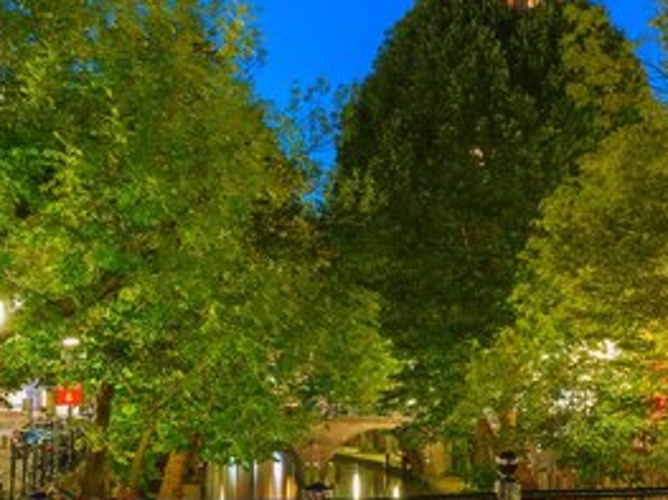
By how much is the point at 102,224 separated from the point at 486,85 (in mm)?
26252

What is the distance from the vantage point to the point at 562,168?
3695 centimetres

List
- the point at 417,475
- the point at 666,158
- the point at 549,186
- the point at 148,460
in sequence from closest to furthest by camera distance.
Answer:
the point at 666,158
the point at 148,460
the point at 549,186
the point at 417,475

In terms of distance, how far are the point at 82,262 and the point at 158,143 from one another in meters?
1.70

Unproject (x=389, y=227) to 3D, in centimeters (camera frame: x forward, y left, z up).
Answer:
(3730, -142, 58)

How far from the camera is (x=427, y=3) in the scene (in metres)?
43.3

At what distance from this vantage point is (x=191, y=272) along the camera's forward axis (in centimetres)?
1608

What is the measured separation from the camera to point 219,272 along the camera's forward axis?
17.8 meters

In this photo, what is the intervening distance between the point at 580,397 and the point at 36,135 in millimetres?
16359

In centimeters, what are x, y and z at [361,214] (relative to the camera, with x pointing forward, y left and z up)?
(3245, -62, 78)

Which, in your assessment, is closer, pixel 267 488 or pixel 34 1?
pixel 34 1

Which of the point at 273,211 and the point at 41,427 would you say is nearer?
the point at 273,211

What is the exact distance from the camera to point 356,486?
6843cm

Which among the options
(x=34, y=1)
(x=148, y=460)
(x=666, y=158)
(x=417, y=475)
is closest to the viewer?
(x=34, y=1)

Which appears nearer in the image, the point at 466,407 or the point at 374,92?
the point at 466,407

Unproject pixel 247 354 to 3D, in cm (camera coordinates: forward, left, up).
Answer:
(1834, 105, -128)

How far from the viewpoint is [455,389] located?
3623cm

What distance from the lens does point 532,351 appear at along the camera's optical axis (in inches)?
1084

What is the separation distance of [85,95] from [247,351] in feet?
14.6

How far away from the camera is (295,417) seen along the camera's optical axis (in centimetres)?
2505

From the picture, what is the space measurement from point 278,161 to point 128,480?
21.4 ft

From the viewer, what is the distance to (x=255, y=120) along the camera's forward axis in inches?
885

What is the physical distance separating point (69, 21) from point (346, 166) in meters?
26.6
